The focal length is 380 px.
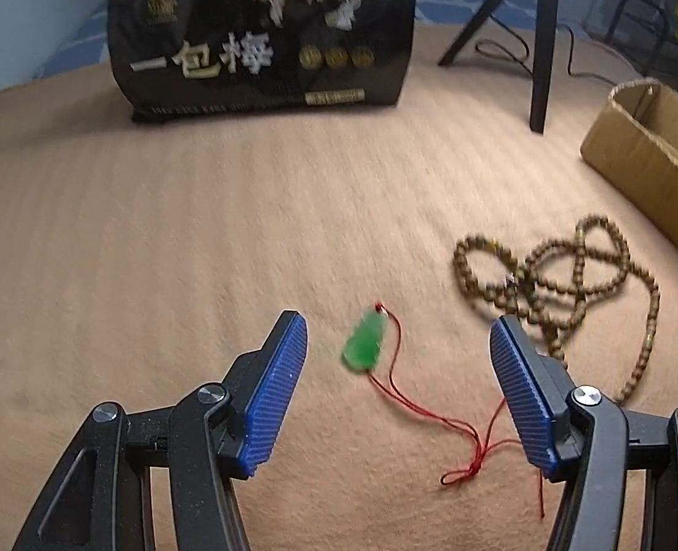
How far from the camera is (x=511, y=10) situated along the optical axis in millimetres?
539

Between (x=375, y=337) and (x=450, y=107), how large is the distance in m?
0.221

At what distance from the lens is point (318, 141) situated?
256 millimetres

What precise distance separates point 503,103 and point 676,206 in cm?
18.8

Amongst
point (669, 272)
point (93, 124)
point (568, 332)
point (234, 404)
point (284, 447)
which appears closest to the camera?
point (234, 404)

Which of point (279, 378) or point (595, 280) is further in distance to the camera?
point (595, 280)

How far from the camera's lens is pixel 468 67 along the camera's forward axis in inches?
13.52

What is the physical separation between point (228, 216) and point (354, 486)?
15.8 centimetres

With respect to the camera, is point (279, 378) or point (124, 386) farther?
point (124, 386)

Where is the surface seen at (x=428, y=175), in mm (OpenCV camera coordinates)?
(59, -66, 241)

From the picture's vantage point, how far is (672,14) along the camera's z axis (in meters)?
1.007

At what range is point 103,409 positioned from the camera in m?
0.075

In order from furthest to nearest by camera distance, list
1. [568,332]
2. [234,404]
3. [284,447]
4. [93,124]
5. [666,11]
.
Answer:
[666,11] > [93,124] > [568,332] > [284,447] > [234,404]

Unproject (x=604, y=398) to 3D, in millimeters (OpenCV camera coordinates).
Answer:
(59, 31, 68)

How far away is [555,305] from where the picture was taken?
0.187 metres

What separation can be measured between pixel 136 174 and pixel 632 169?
0.368 metres

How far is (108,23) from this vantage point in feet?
0.637

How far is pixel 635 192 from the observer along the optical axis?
225mm

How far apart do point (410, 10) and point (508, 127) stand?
13.2cm

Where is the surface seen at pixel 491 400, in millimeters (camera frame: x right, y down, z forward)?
(69, 61, 160)

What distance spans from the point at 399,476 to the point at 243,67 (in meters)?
0.274

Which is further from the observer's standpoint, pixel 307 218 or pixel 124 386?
pixel 307 218

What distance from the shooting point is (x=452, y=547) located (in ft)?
0.408
